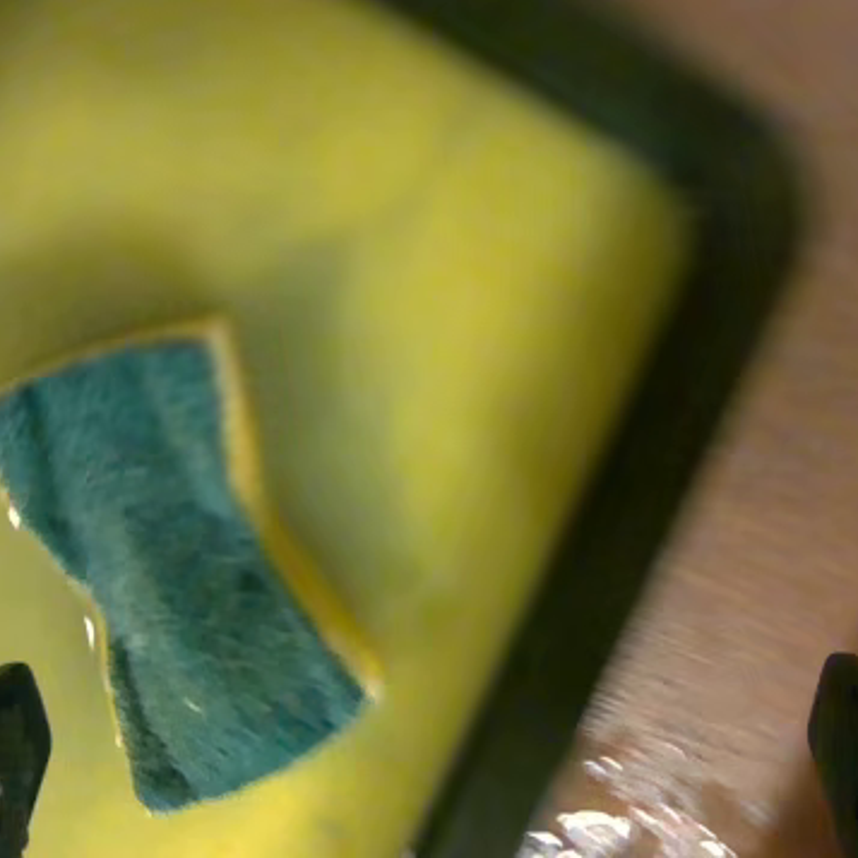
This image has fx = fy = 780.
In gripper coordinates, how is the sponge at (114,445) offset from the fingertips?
6.0 centimetres left; 0.4 centimetres up; 6.0 centimetres forward
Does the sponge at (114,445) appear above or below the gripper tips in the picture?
above
